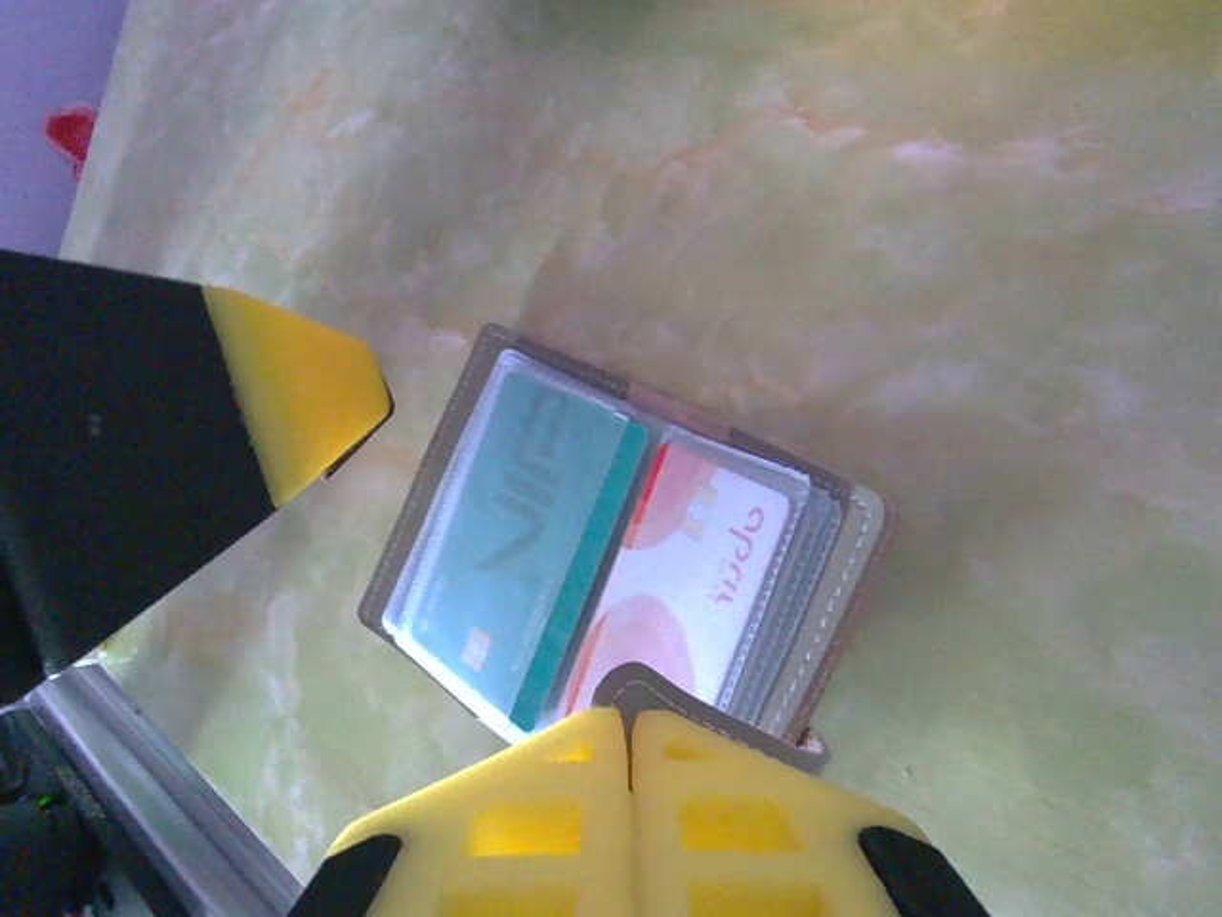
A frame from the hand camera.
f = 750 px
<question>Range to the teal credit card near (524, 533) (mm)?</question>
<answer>Roughly 201 mm.</answer>
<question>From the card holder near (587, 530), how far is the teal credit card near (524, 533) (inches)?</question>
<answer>Estimated: 0.9 in.</answer>
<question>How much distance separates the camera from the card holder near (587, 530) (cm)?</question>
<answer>18.9 cm from the camera.</answer>
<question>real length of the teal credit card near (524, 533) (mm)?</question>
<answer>It's 84 mm long.</answer>
